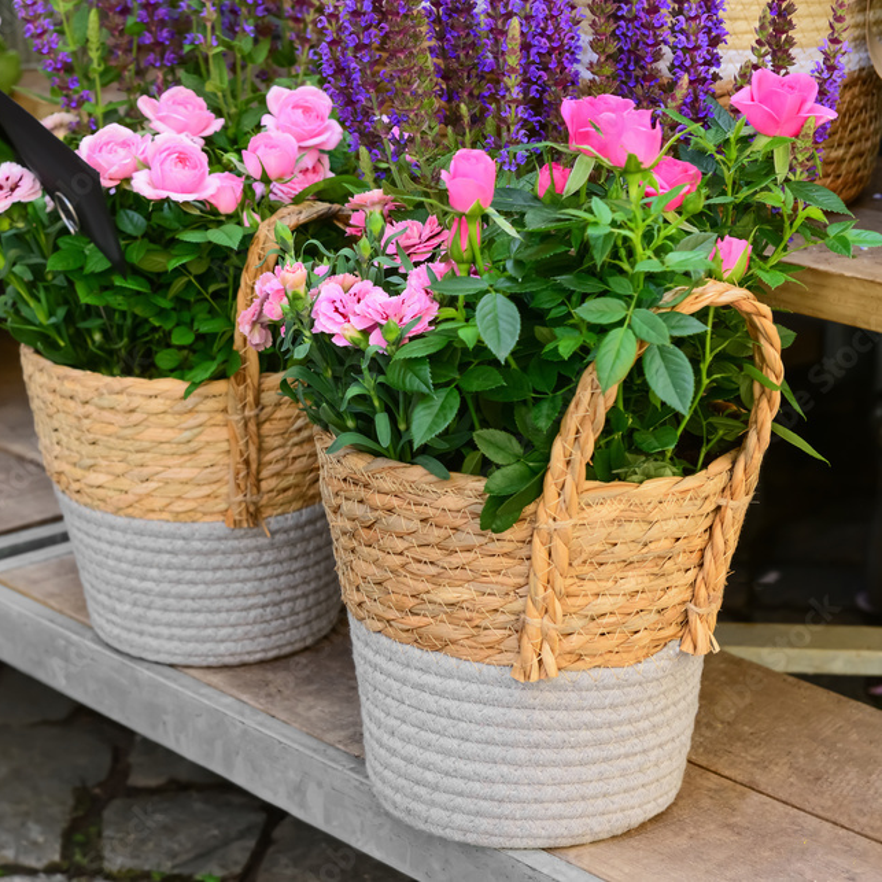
Prompt: Quick one: depth of the basket handle at pixel <574, 479>?
(1) 103.2 cm (2) 50.0 cm
Response: 1

Prompt: The wicker basket planter at pixel <539, 628> — how wide is it in reality?
(1) 23.5 cm (2) 39.3 cm (3) 14.0 cm
Response: 1

Prompt: Quick question, how long is the basket handle at pixel <574, 479>?
(1) 40.2 cm (2) 72.6 cm (3) 22.3 cm (4) 12.3 cm
Response: 3

Prompt: depth from camera for the wicker basket planter at pixel <539, 628>
(1) 107.0 cm (2) 181.2 cm
Response: 1

